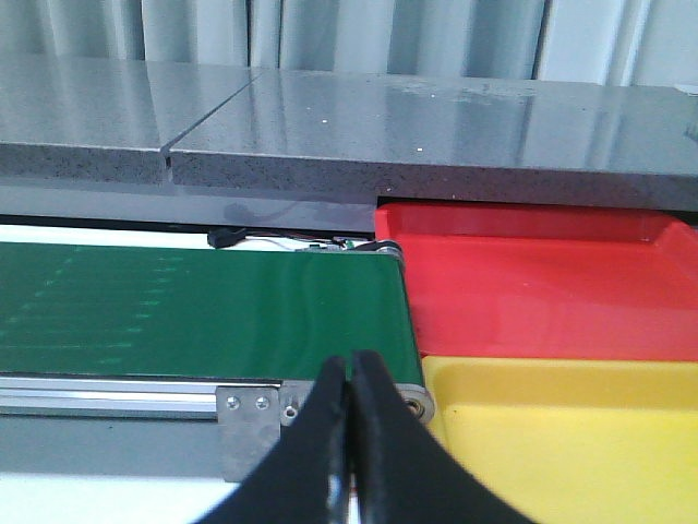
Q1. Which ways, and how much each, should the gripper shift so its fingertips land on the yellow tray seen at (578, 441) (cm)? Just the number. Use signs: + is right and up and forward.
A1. 14.2, -16.1, 17.9

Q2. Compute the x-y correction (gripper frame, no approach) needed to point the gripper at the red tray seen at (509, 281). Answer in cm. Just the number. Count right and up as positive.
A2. 15.0, -13.7

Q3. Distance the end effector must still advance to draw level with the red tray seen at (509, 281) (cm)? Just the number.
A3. 37.2

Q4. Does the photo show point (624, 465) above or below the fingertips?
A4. below

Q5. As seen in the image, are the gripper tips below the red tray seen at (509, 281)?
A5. yes

